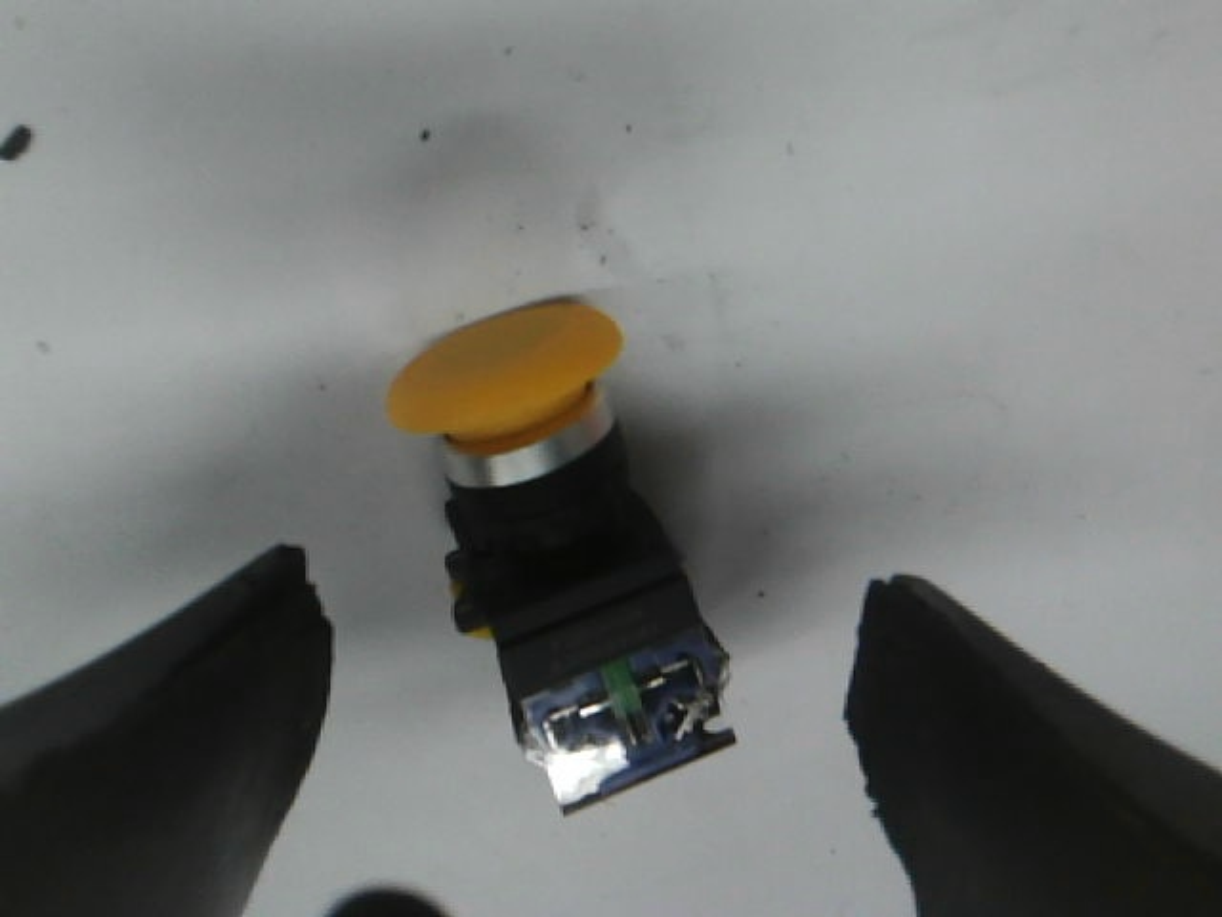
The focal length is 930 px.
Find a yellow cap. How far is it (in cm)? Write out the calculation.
Position in the image: (516, 371)
Edge pixels: (388, 408), (620, 350)
Size in pixels = √((620 − 388)² + (408 − 350)²) = 239 px
Physical size ≈ 3.9 cm
Distance = focal length × physical size ÷ size in pixels = 930 × 3.9 ÷ 239 = 15.2 cm
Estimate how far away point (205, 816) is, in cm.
8.4
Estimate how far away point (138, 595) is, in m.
0.160
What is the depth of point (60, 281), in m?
0.147
